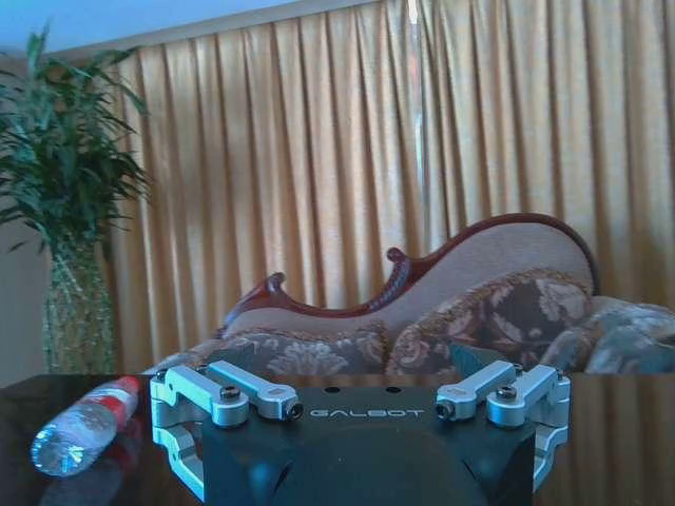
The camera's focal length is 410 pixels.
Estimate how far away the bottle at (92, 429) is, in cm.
45.6
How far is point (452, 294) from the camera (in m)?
1.699
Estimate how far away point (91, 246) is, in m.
2.093
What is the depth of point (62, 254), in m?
1.989
